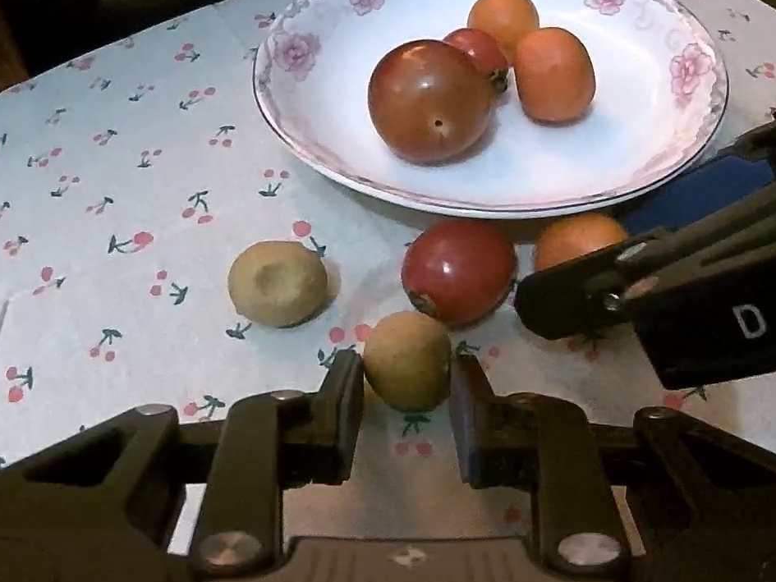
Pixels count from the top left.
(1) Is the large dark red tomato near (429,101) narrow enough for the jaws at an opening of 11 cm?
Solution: Yep.
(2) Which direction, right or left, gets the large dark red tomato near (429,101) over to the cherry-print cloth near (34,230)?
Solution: left
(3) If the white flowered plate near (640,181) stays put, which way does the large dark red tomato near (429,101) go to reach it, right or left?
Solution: right
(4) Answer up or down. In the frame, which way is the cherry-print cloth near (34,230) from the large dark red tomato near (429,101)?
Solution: down
